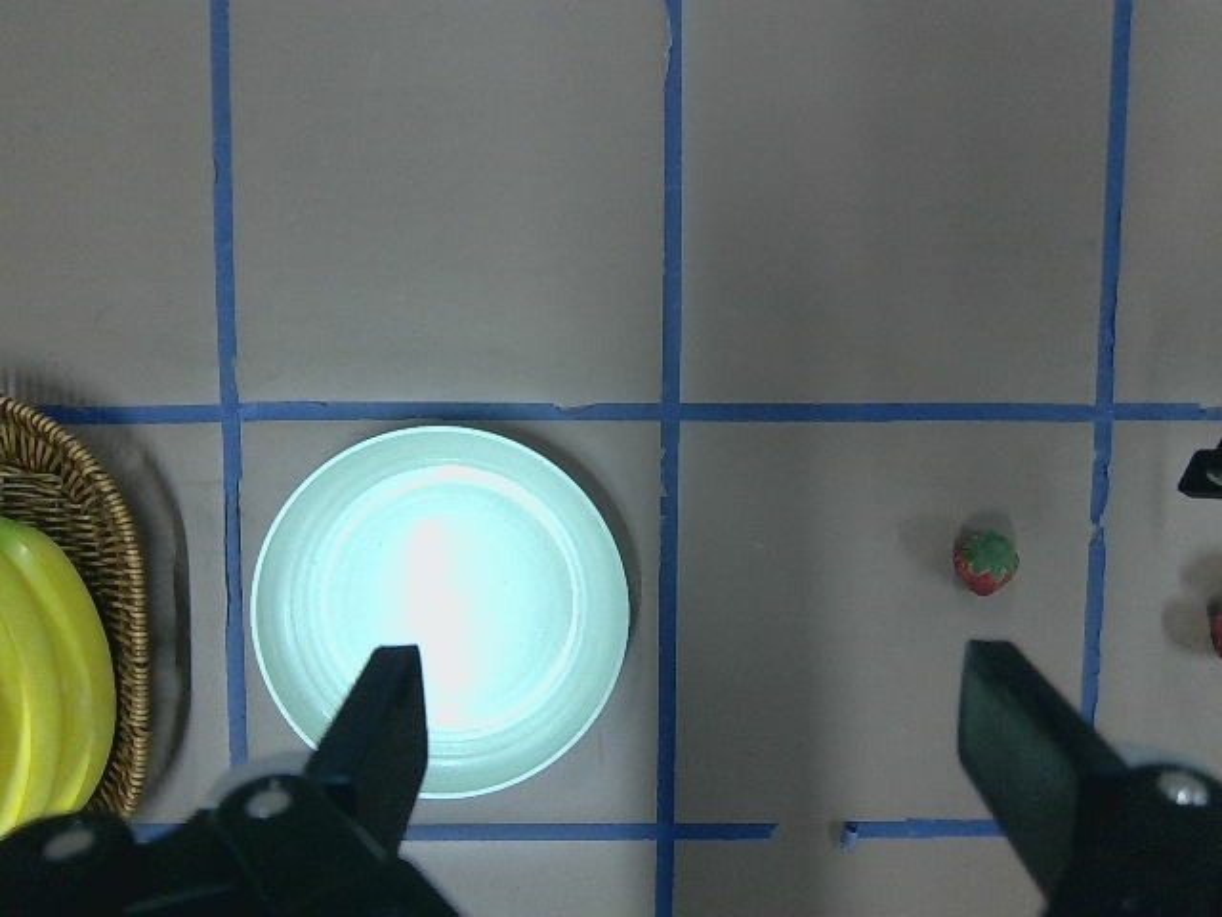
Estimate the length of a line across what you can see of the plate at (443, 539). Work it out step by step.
Actual size ≈ 19.9 cm
Edge pixels: (270, 529), (613, 683)
Size in pixels = sqrt((613 - 270)^2 + (683 - 529)^2) = 376 px
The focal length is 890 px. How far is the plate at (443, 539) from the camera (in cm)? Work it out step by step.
Distance = focal length * actual size / size in pixels = 890 * 19.9 / 376 = 47.1 cm
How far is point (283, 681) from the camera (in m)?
0.48
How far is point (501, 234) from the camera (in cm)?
47.9
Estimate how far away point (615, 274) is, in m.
0.48
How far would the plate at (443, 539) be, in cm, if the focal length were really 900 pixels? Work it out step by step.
Distance = focal length * actual size / size in pixels = 900 * 19.9 / 376 = 47.6 cm
